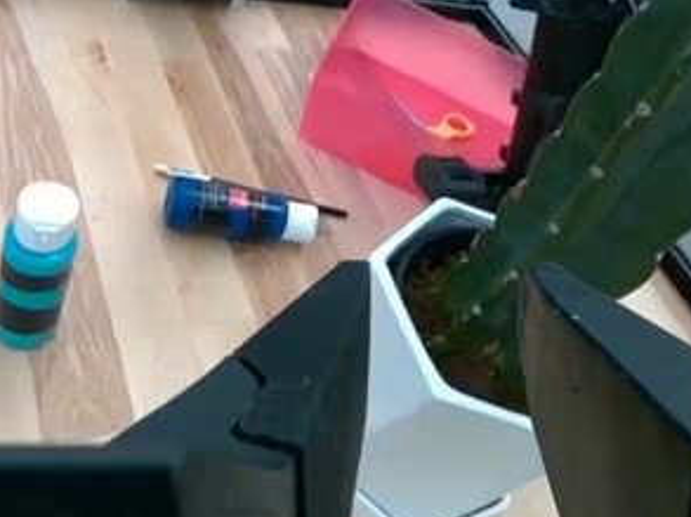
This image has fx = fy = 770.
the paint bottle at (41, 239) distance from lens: 35.8 cm
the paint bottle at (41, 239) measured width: 3.2 cm
